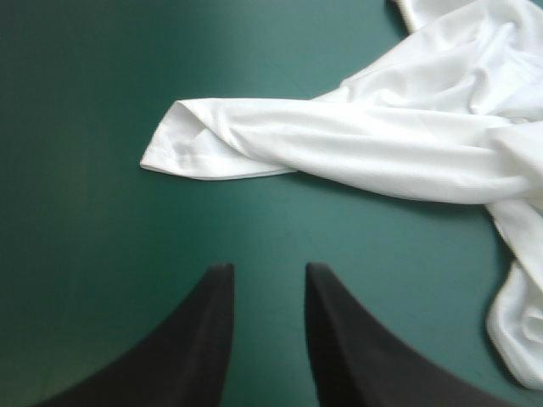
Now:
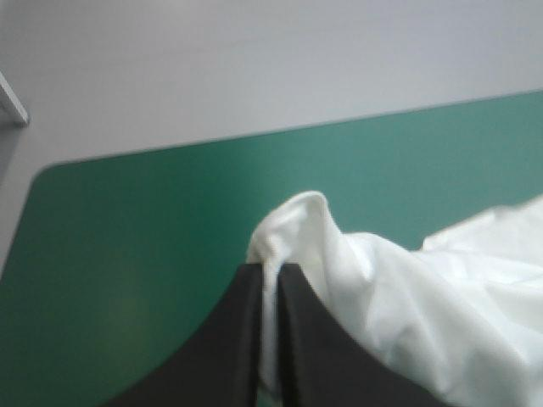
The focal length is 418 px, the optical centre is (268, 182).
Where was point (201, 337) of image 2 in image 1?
on the gripper
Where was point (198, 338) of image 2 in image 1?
on the gripper
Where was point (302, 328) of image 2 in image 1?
on the gripper
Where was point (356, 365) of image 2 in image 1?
on the gripper
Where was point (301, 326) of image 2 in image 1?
on the gripper
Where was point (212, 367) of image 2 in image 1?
on the gripper
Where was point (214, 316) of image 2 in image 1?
on the gripper
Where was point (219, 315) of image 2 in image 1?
on the gripper
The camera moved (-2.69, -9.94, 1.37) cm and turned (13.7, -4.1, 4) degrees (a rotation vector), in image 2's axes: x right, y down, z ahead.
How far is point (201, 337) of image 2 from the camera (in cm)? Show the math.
Match in image 1: it moves with the camera, so can't triangulate
Depth by eye ≈ 7.9 cm
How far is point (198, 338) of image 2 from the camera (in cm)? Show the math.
Match in image 1: it moves with the camera, so can't triangulate
Depth by eye ≈ 7.8 cm
